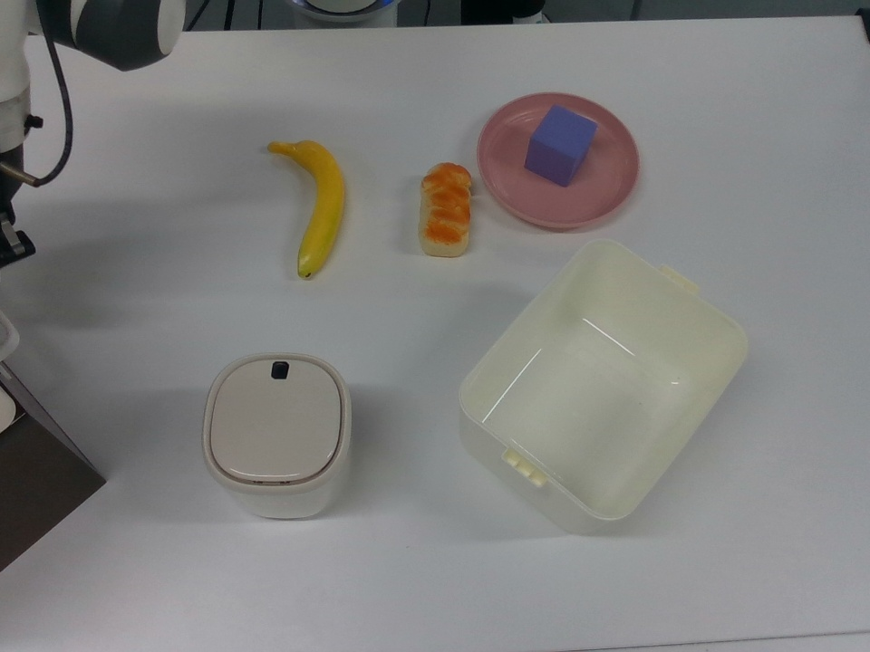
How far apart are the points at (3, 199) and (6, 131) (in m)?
0.073
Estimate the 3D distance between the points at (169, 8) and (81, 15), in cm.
6.5
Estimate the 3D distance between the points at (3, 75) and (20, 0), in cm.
5.7
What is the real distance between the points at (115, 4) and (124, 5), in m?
0.007
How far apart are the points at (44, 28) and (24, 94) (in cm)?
5.7
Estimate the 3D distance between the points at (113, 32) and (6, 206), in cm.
18.0
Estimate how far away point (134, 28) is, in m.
0.608
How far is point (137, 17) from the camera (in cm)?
60.4
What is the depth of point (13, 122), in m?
0.616
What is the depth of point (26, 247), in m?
0.693
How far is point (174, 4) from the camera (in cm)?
62.3
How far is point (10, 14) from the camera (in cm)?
55.4
